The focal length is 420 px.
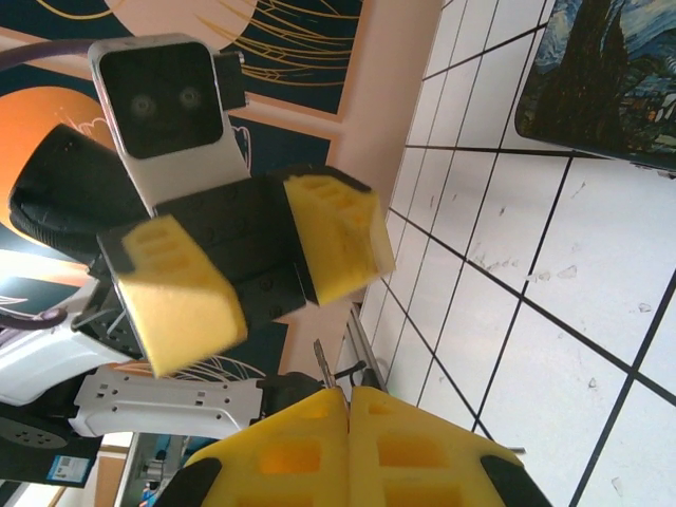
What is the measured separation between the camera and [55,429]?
1.336 ft

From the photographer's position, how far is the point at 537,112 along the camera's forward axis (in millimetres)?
183

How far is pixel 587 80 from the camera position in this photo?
15.4 cm

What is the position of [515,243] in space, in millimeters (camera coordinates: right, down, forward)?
(133, -11, 310)

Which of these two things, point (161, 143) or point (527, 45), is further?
point (527, 45)

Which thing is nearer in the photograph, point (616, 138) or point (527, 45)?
point (616, 138)

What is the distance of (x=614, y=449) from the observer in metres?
0.196

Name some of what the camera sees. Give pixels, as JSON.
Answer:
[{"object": "key", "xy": [325, 370]}]

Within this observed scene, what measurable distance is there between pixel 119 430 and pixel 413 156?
1.646 ft

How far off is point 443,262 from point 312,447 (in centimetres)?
38.1

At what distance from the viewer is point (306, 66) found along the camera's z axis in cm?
67.2

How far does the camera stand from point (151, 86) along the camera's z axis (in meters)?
0.155

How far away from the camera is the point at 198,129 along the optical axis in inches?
6.76

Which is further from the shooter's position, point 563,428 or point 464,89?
point 464,89

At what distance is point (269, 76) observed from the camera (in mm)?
672

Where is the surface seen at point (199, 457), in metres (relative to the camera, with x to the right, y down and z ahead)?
(-0.021, 0.031, 0.064)

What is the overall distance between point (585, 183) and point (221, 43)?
600mm

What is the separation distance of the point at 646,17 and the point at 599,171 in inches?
4.88
